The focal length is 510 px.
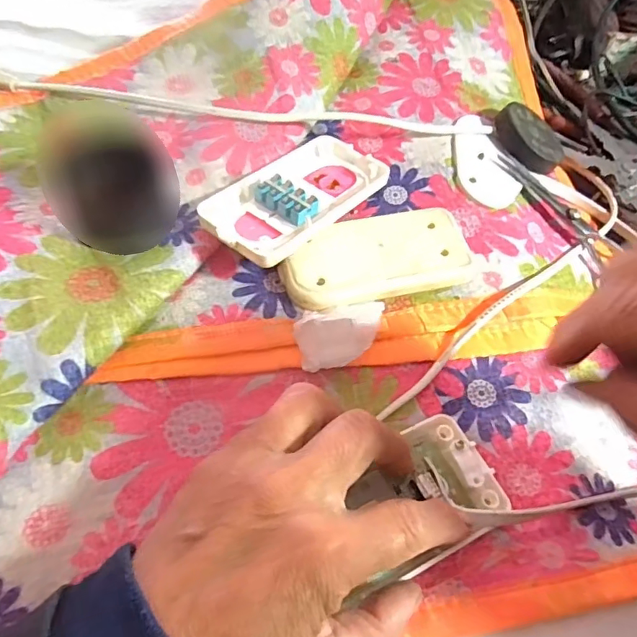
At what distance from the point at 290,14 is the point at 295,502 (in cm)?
33.5

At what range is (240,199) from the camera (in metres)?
0.32

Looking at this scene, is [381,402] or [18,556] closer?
[18,556]

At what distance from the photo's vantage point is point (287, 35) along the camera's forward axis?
36.2cm

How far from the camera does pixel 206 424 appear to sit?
0.885ft

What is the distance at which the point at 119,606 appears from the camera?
17.3cm

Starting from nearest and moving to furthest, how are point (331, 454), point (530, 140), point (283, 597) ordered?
1. point (283, 597)
2. point (331, 454)
3. point (530, 140)

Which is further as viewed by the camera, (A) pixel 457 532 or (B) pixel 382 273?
(B) pixel 382 273

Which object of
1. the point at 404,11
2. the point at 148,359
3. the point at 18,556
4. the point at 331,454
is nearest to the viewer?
the point at 331,454

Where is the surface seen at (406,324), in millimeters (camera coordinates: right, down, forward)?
(51, 4, 300)

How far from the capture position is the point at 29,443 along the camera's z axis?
0.824ft

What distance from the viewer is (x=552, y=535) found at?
0.815ft

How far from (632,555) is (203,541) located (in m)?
0.20

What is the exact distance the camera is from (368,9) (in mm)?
394

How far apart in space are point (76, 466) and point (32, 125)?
9.00 inches

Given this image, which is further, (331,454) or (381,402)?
(381,402)

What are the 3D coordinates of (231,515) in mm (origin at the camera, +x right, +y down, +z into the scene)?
(-32, 73, 188)

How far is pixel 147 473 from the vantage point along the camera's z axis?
25.4cm

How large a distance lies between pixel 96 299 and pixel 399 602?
0.672 ft

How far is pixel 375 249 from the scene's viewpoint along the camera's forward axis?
0.31m

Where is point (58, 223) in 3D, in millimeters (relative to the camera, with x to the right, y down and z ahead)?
(-153, -56, 302)

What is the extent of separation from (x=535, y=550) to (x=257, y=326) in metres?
0.18

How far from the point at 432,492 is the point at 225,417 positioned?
0.11 m
